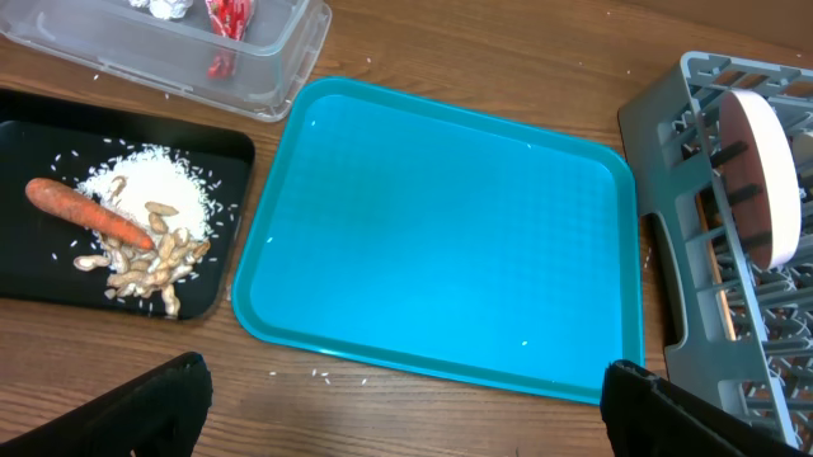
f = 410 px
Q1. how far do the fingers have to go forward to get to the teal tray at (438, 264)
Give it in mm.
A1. 298 mm.

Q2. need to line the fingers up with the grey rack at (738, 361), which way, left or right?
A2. Right.

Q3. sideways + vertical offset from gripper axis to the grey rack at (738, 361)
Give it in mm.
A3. Right: 295 mm and down: 192 mm.

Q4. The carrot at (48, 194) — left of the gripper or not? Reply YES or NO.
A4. YES.

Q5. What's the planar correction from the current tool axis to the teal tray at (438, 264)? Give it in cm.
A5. Right: 3.2 cm and down: 14.9 cm.

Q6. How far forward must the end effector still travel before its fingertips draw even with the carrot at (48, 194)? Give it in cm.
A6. 25.9 cm.

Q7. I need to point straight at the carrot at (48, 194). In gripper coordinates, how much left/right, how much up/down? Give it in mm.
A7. Left: 311 mm and down: 56 mm.

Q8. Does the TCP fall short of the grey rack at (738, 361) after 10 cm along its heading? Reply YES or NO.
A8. YES.

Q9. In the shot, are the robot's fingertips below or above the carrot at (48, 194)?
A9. Below.

